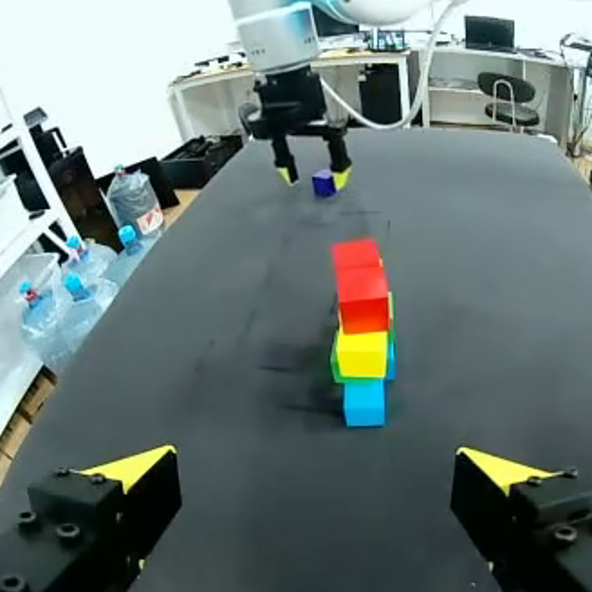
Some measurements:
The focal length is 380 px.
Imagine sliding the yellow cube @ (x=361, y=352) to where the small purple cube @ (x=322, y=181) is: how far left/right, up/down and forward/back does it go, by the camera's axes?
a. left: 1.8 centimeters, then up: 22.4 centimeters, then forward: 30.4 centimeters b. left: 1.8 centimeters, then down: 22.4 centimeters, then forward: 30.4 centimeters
a

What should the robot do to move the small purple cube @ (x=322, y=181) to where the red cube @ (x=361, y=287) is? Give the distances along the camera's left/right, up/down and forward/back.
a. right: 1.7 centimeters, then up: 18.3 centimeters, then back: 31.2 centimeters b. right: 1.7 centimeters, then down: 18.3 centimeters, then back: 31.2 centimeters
b

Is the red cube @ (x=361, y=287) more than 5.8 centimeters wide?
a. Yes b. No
b

